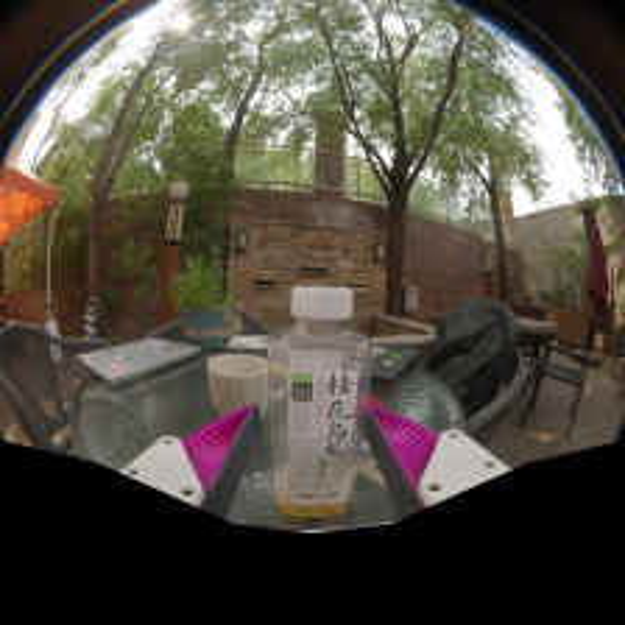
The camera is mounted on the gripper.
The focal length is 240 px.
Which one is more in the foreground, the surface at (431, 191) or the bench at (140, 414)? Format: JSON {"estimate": "bench at (140, 414)"}
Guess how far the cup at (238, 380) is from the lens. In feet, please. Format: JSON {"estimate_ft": 1.1}
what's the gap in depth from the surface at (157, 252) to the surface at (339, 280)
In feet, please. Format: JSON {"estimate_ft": 3.9}
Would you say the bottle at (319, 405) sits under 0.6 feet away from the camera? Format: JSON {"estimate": true}
